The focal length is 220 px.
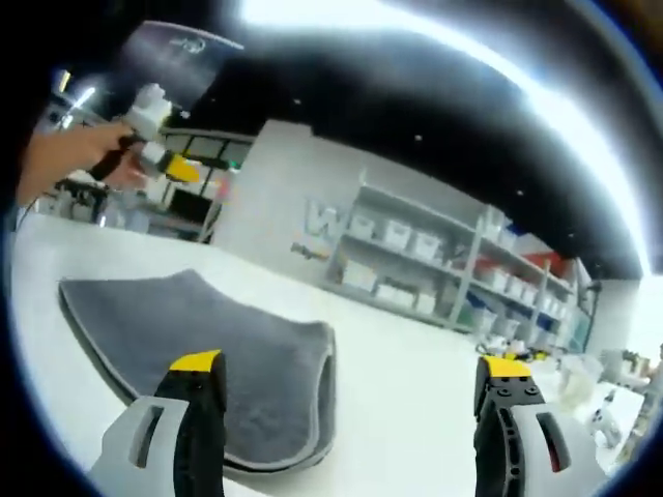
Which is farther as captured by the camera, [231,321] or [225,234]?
[225,234]

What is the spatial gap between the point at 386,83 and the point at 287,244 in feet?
7.576

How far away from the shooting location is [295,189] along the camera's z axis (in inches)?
111.56

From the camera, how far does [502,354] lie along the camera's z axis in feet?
1.958

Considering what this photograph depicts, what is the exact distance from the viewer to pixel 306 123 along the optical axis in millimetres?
2788

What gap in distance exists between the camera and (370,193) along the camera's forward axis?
7.898ft

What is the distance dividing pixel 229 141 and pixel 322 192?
2354 millimetres

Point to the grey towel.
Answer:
(207, 347)

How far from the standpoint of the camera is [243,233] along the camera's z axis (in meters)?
2.717

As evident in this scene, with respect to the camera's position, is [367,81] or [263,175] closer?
[367,81]

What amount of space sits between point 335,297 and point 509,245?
2.615 metres

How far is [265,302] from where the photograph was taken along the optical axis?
53.4 cm

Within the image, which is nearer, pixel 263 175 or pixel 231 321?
pixel 231 321

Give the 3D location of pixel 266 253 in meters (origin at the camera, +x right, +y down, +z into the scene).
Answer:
(-1.040, -0.062, 2.771)

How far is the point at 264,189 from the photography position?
9.050 feet

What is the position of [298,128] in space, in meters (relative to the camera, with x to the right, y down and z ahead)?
(-0.703, -1.935, 2.838)

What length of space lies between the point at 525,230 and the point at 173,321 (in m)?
4.501

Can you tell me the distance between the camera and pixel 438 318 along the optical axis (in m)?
2.279
